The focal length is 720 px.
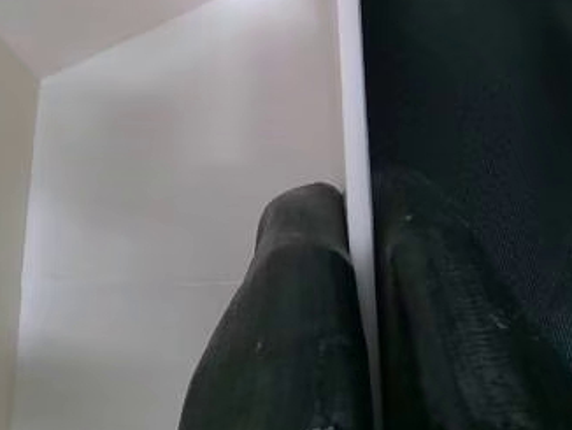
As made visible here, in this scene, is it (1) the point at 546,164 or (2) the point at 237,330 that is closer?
(2) the point at 237,330

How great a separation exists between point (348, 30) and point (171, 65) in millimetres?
74

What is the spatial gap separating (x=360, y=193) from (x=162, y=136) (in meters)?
0.080

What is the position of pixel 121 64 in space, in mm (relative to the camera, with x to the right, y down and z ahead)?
(-37, -34, 157)

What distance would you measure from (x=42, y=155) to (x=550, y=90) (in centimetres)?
10.6

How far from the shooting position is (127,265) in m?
0.138

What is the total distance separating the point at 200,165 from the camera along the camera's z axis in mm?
145

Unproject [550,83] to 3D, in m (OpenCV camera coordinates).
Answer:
(0.051, -0.025, 0.132)

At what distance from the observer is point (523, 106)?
0.132 metres

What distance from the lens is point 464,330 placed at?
0.198ft

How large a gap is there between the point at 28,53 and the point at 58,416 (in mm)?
78

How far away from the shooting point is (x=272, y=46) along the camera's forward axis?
15.1 centimetres

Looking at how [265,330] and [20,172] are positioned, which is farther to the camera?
[20,172]

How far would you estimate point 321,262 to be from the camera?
0.069 metres

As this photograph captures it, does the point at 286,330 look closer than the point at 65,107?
Yes

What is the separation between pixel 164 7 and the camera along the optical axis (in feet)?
0.506

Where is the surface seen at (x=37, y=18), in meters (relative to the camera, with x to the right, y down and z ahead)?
(-0.052, -0.041, 0.145)

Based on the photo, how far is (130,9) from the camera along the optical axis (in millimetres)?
151

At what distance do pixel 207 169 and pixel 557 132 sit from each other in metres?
0.068

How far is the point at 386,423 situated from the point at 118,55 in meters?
0.113

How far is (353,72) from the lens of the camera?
0.086 metres
